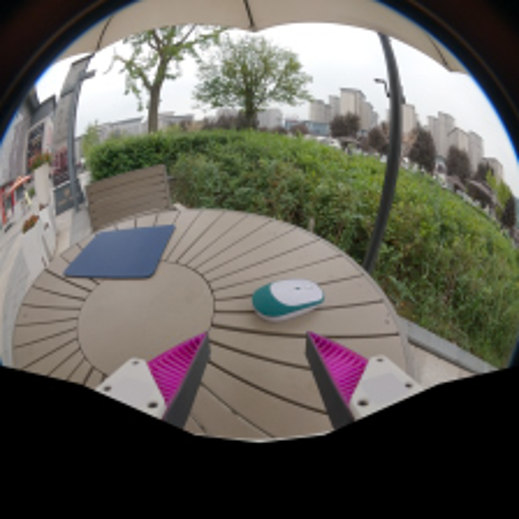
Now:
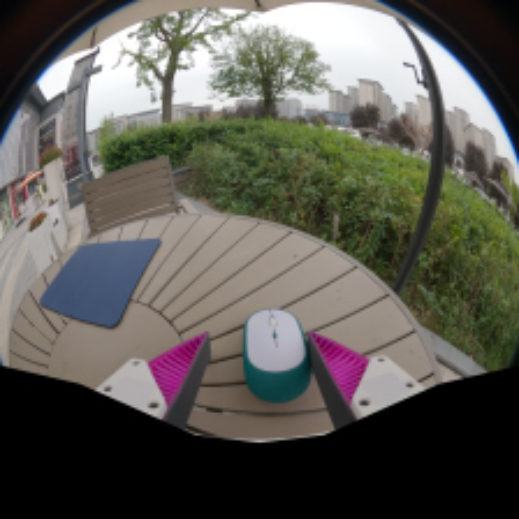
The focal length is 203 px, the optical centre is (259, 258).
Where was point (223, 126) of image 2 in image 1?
[207, 137]
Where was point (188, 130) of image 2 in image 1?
[173, 140]
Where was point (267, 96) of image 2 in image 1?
[249, 107]
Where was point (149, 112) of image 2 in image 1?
[132, 120]
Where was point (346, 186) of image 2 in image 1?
[320, 193]
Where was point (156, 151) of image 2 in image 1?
[142, 160]
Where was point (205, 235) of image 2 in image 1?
[207, 224]
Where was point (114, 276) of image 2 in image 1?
[140, 250]
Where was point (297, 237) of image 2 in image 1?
[276, 224]
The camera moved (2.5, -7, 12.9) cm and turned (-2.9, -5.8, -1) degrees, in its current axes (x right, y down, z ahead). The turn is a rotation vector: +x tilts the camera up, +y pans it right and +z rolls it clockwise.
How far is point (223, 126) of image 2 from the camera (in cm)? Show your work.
In image 1: (207, 137)
Lens distortion: too large to triangulate
Estimated depth ≈ 298.4 cm
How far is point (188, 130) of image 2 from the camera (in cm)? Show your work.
In image 1: (173, 140)
Lens distortion: too large to triangulate
Estimated depth ≈ 273.4 cm
